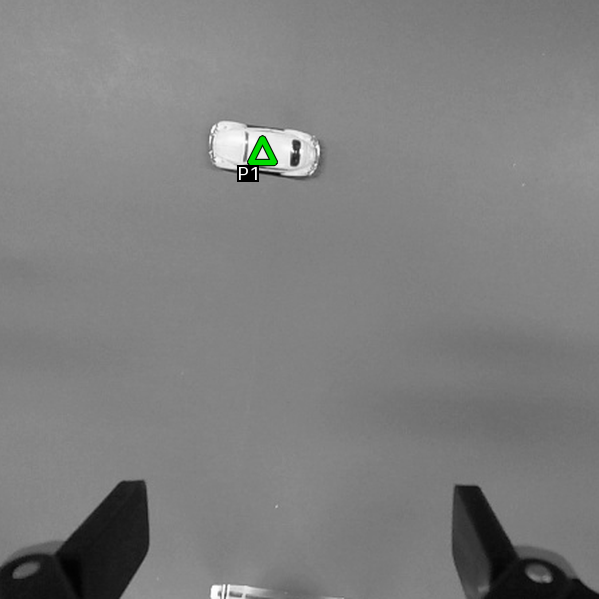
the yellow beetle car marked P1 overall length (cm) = 11
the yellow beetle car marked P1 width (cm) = 4
